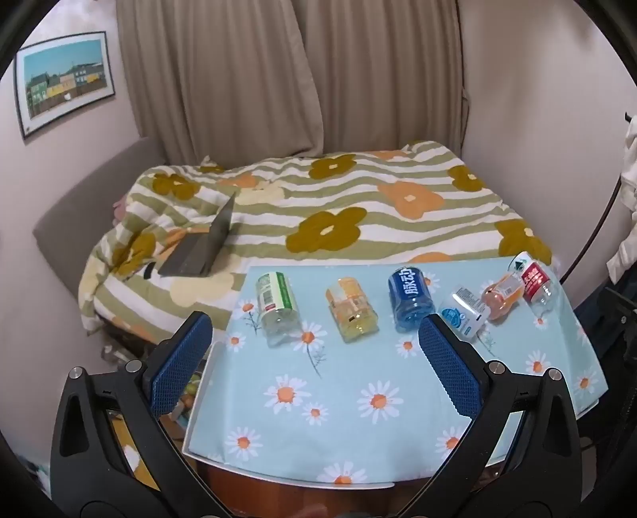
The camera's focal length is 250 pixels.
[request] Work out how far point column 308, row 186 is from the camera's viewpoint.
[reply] 116.3 centimeters
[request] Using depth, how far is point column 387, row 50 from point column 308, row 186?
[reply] 98.2 centimeters
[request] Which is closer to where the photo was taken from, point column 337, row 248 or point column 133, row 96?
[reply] Point column 337, row 248
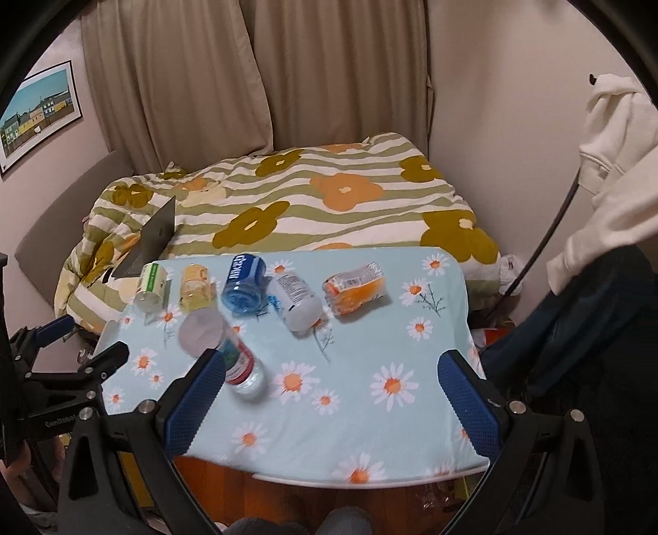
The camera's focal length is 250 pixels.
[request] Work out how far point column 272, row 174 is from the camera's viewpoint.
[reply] 113.9 centimeters
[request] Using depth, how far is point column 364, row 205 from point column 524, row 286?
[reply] 66.6 centimeters
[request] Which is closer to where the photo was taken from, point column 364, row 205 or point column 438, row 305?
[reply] Point column 438, row 305
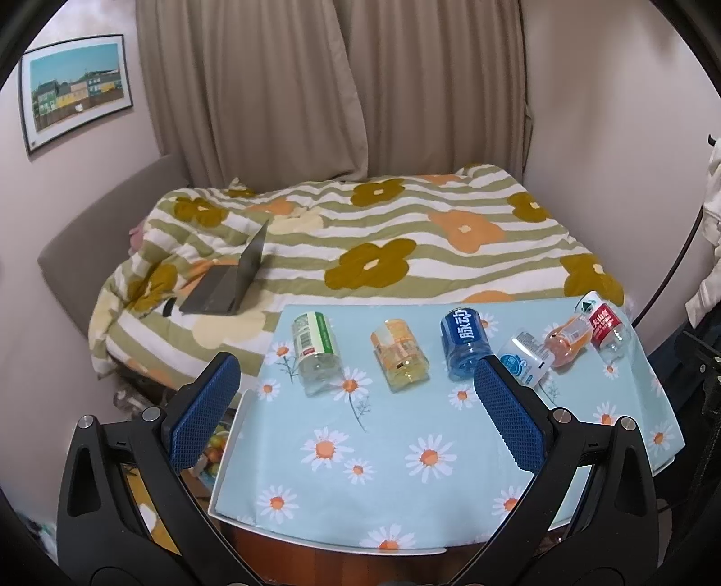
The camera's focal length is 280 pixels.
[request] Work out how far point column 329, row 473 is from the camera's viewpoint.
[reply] 27.9 centimeters
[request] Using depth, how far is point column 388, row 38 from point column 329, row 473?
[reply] 164.3 centimeters
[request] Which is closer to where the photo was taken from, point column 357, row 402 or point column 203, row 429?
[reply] Point column 203, row 429
